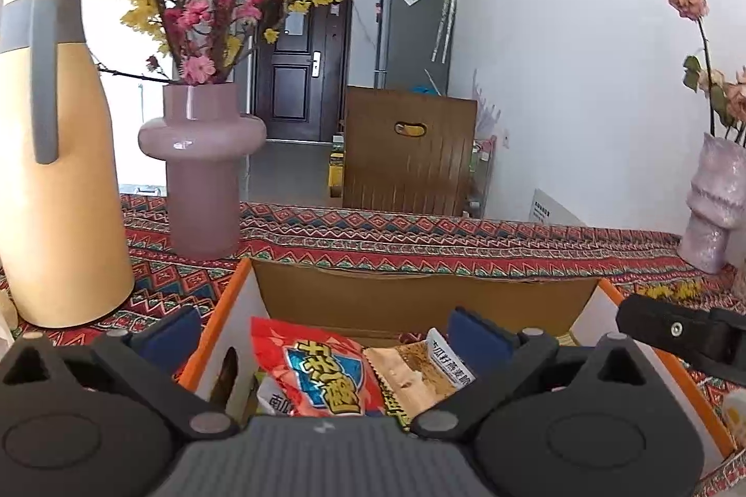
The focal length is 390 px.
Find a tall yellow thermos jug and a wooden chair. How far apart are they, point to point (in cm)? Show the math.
Tall yellow thermos jug: pixel (49, 180), depth ~ 24.6 cm
Wooden chair: pixel (408, 148), depth ~ 111.6 cm
Difference in the image plane ~ 48.6 cm
Depth difference = 111.6 - 24.6 = 87.0 cm
Distance = sqrt(difference in the image plane**2 + depth difference**2) = sqrt(48.6**2 + 87.0**2) = 99.7 cm
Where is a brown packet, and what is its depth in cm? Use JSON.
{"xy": [413, 369], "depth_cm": 21.1}
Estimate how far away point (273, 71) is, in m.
4.48
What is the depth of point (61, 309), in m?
0.28
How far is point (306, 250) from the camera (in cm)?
48.7
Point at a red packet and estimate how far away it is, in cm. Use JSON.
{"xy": [320, 367], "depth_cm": 19.4}
